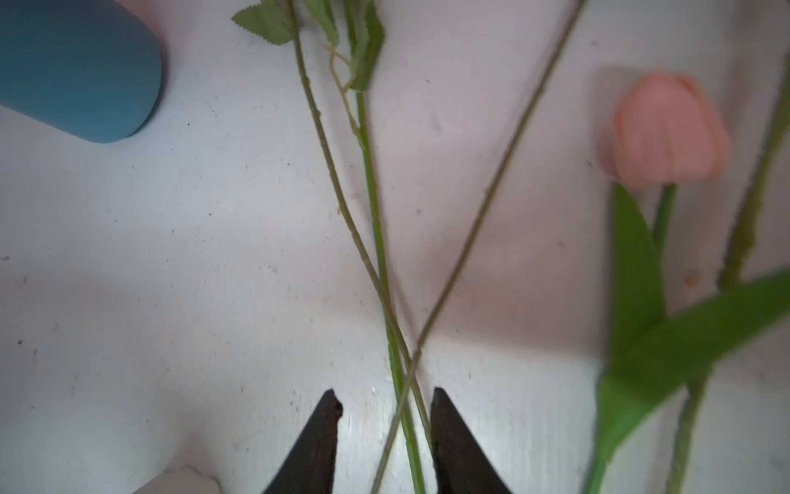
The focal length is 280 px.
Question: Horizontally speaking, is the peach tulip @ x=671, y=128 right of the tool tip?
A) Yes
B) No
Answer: A

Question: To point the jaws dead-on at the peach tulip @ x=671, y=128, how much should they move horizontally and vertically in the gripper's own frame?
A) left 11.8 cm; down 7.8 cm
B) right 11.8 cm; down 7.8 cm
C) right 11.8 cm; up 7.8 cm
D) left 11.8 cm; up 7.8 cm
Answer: C

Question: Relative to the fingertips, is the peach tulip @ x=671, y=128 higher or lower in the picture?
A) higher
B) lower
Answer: A

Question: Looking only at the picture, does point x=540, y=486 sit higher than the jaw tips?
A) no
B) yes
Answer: A

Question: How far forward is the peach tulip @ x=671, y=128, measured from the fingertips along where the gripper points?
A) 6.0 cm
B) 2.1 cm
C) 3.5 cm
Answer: A

